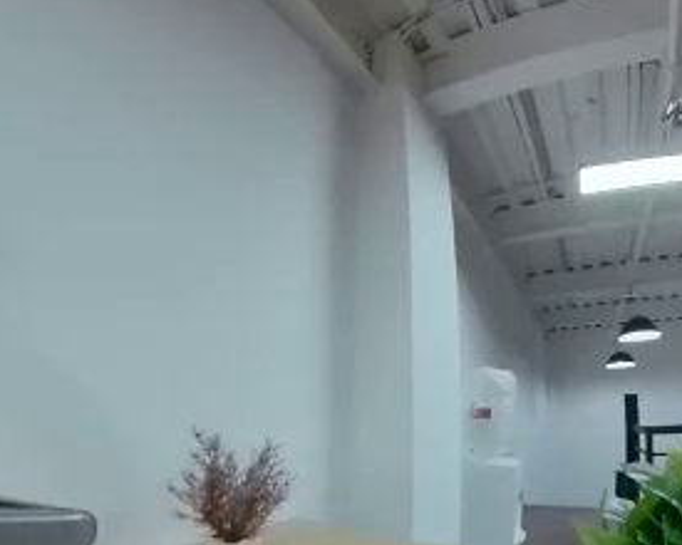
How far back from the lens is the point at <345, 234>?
1534 millimeters

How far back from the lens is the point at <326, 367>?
1301 millimeters

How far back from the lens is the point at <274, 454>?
1038 millimeters

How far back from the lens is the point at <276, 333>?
1150 millimeters

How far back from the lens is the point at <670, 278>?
3387 millimeters

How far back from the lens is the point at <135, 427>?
745 millimeters

